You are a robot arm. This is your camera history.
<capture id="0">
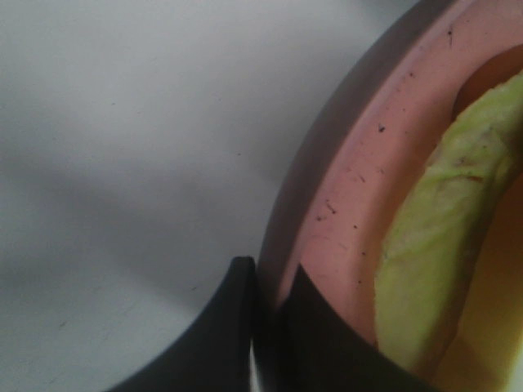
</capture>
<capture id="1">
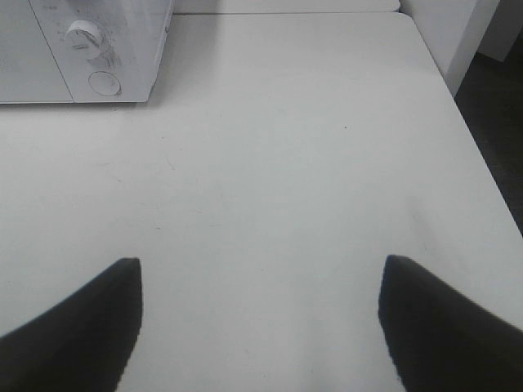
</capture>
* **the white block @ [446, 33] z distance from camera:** 22 in
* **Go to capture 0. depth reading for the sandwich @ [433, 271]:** 5 in
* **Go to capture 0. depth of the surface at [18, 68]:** 8 in
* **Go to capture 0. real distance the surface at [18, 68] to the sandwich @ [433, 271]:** 8 in
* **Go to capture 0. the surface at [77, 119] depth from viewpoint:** 8 in
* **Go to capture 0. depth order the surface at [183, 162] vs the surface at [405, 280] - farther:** The surface at [183, 162]
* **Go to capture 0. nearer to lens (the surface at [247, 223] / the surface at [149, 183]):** The surface at [149, 183]
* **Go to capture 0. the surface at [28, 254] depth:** 9 in
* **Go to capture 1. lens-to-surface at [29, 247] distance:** 16 in
